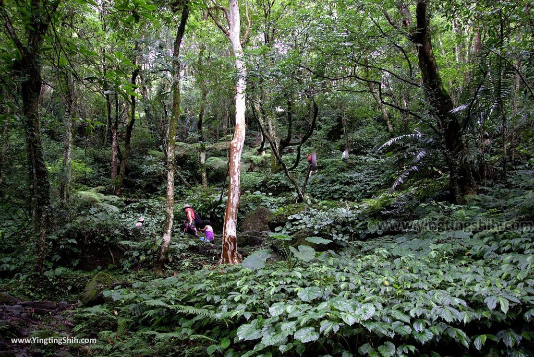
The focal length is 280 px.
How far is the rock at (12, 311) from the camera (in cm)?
410.5
